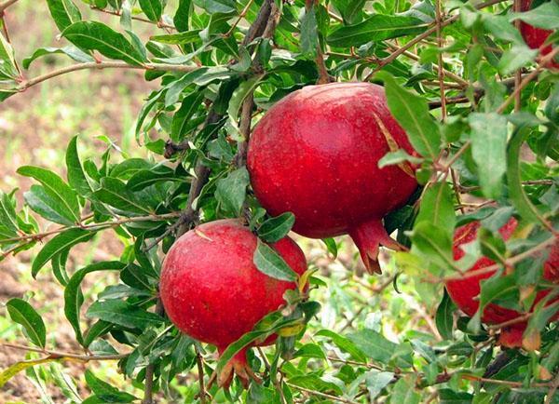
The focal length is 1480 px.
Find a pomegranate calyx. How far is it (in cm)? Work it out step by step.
Position in the image: (373, 243)
Endpoints: (366, 222), (381, 272)
Span in pixels = √((381 - 366)² + (272 - 222)²) = 52 px
Real span ≈ 2.8 cm
Distance = focal length × real span / span in pixels = 1480 × 2.8 / 52 = 79.7 cm
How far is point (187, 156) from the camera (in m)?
0.896
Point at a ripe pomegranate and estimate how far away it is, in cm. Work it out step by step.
Position in the image: (332, 163)
Endpoints: (287, 96), (389, 247)
Span in pixels = √((389 - 287)² + (247 - 96)²) = 182 px
Real span ≈ 9.7 cm
Distance = focal length × real span / span in pixels = 1480 × 9.7 / 182 = 78.9 cm
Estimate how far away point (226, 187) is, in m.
0.819
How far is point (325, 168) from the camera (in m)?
0.775
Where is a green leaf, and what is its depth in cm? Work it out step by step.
Position in the image: (517, 177)
Endpoints: (514, 130), (524, 218)
Span in pixels = √((524 - 514)² + (218 - 130)²) = 89 px
Real span ≈ 4.2 cm
Distance = focal length × real span / span in pixels = 1480 × 4.2 / 89 = 69.8 cm
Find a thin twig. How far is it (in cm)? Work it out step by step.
Position in the image: (103, 66)
Endpoints: (16, 88), (197, 66)
Span in pixels = √((197 - 16)² + (88 - 66)²) = 182 px
Real span ≈ 10.7 cm
Distance = focal length × real span / span in pixels = 1480 × 10.7 / 182 = 87.0 cm
